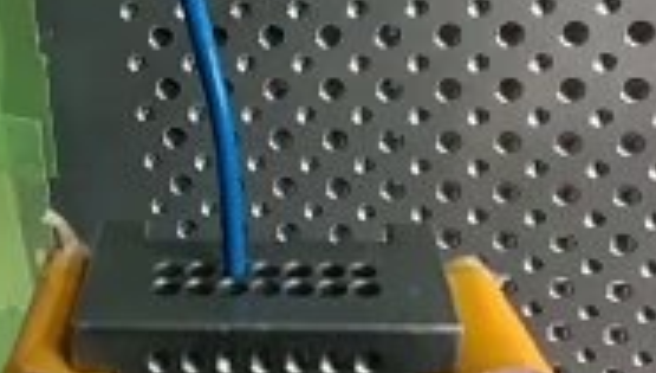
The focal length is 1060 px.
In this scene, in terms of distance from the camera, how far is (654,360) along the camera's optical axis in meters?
0.411

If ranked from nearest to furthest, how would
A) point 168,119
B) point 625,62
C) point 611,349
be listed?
point 625,62
point 168,119
point 611,349

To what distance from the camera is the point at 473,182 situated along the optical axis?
1.258ft

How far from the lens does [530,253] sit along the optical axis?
39.5cm

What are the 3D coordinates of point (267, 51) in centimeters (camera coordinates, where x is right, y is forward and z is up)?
(-2.1, 36.8, 4.7)

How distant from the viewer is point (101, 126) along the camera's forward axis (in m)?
0.392

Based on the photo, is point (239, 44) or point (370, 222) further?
point (370, 222)

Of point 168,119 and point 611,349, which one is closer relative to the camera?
point 168,119

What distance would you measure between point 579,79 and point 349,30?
0.257ft

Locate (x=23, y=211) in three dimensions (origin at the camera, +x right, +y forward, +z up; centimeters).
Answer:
(-12.1, 41.6, -1.0)

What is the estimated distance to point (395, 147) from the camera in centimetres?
38.2

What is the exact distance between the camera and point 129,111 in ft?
1.270

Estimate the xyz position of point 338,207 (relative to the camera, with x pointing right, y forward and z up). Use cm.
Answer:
(0.4, 39.6, -0.8)

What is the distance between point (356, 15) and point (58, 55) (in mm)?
110

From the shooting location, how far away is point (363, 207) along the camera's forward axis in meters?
0.398

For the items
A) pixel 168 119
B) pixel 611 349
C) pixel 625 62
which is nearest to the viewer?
pixel 625 62

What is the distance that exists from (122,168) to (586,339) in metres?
0.186

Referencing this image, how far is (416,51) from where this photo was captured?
0.361 m

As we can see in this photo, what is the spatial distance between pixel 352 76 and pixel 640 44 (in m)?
0.094

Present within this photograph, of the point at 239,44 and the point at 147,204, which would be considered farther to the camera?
the point at 147,204

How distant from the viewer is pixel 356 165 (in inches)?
15.25

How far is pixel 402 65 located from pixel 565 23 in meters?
0.055

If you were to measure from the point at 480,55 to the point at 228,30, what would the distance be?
0.086 m
